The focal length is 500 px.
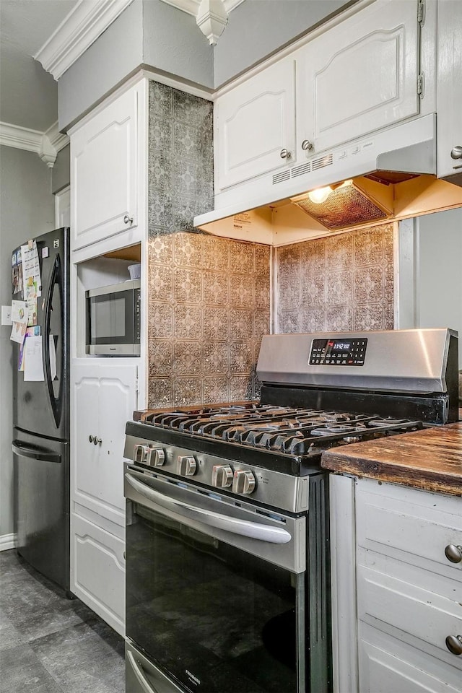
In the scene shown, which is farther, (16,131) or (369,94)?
(16,131)

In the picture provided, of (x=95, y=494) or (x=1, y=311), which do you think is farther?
(x=1, y=311)

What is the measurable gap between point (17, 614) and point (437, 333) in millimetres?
2091

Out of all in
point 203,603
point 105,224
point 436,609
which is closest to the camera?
point 436,609

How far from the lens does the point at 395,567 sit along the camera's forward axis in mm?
972

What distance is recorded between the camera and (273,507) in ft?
3.72

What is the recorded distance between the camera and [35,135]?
3129 mm

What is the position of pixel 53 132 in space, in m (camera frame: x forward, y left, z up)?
(3.06, 1.08, 1.30)

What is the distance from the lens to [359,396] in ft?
5.40

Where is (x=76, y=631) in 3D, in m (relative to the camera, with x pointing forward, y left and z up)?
(2.06, 0.63, -1.17)

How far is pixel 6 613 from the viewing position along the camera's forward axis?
222 cm

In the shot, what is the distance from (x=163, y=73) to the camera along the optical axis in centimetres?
183

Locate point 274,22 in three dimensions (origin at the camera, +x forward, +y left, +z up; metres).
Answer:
(1.68, -0.15, 1.08)

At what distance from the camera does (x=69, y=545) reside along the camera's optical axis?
2.31 metres

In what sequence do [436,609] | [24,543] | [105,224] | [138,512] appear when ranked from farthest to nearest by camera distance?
[24,543] > [105,224] > [138,512] > [436,609]

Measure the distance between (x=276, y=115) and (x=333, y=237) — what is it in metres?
0.50

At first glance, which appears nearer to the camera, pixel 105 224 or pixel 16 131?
pixel 105 224

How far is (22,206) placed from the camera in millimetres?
3146

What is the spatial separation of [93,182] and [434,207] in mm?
1360

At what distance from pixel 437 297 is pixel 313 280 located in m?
0.55

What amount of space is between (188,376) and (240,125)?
3.16ft

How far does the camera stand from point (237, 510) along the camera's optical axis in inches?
48.2

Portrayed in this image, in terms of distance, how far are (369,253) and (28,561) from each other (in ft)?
7.66
